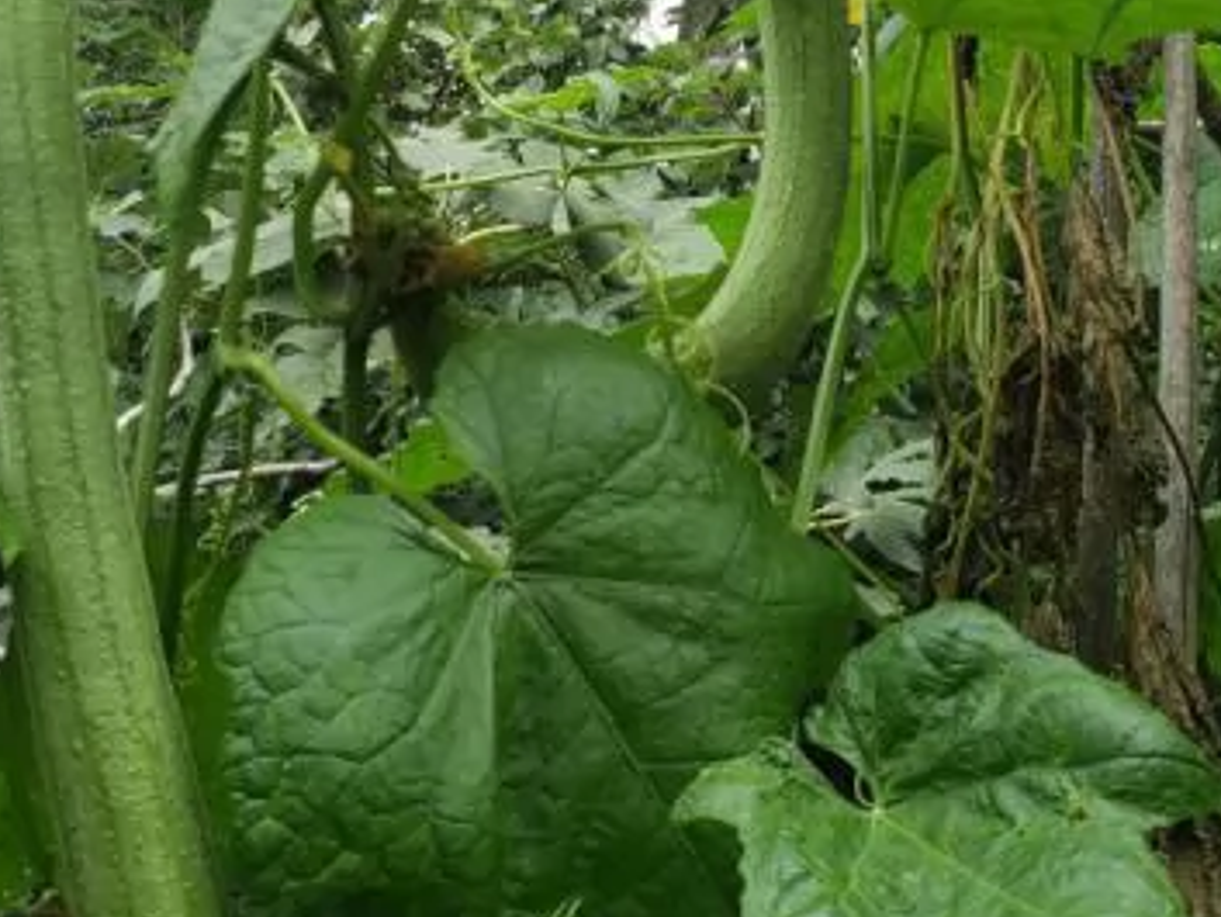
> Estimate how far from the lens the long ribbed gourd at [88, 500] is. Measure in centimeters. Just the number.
95.7
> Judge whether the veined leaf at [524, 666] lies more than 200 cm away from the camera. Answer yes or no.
No
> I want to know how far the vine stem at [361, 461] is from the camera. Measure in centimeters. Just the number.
104.6
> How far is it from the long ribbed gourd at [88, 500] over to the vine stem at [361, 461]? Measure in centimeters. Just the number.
11.6
